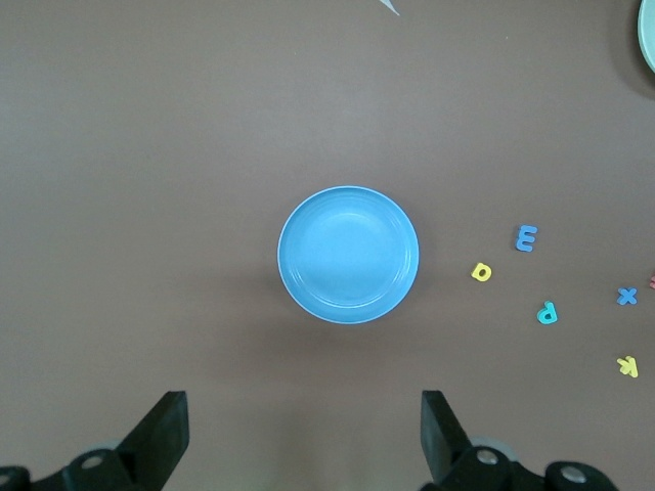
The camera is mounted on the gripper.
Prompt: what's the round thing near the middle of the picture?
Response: a blue plate

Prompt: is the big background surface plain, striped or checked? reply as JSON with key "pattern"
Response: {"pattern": "plain"}

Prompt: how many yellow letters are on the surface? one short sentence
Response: There are two yellow letters.

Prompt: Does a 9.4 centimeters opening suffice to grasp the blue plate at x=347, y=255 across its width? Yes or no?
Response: no

